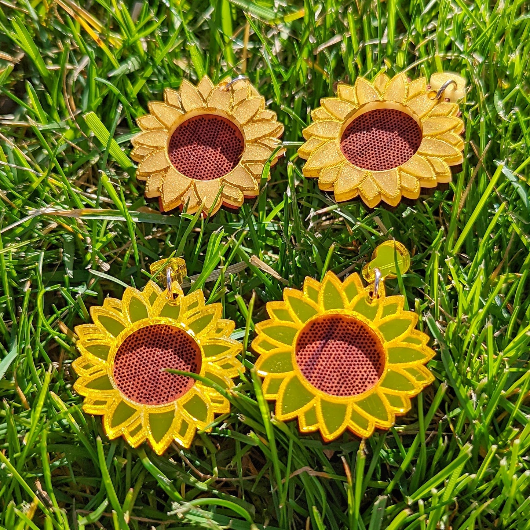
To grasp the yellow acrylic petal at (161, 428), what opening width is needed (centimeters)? about 0.8 cm
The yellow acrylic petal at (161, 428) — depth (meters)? about 0.252 m
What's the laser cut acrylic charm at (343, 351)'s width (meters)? about 0.042 m
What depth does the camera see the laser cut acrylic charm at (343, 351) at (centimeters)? about 25.8 cm
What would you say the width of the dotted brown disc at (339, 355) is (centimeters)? about 2.3 cm
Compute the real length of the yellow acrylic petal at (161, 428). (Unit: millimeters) about 12 mm
